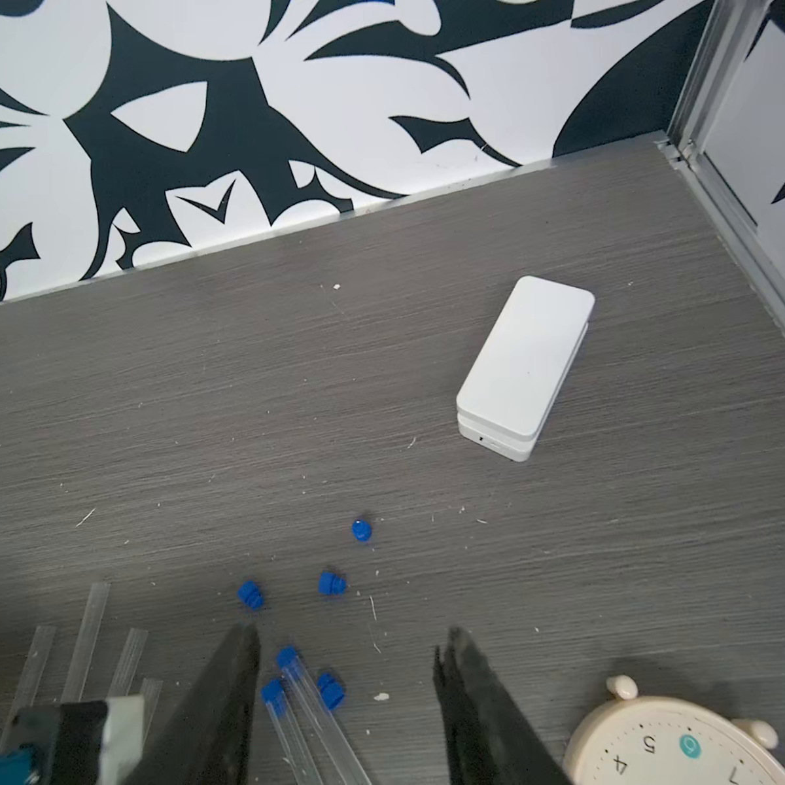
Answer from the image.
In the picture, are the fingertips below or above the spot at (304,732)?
Above
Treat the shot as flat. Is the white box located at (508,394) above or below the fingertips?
Above
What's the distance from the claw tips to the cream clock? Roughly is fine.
270 mm
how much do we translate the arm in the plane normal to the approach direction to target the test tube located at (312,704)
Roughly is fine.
Left 40 mm, down 258 mm
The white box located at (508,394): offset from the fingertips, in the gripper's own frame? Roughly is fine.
Right 115 mm, down 69 mm, forward 257 mm
